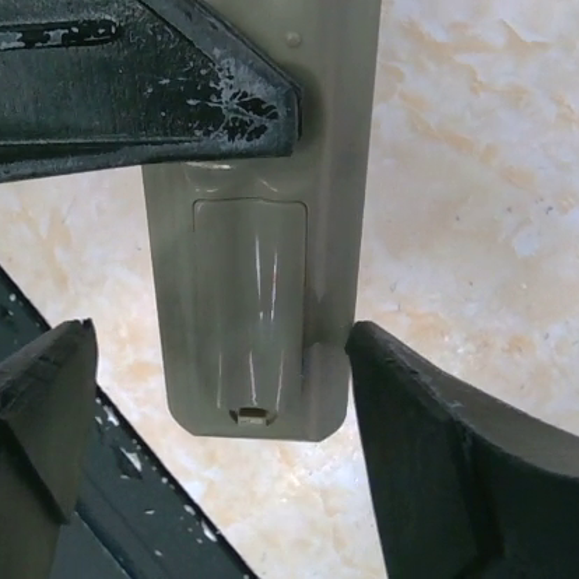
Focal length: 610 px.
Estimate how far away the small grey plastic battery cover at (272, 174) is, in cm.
12.6
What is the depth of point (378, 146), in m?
0.323
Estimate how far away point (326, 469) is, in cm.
35.3
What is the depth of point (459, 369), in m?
0.330
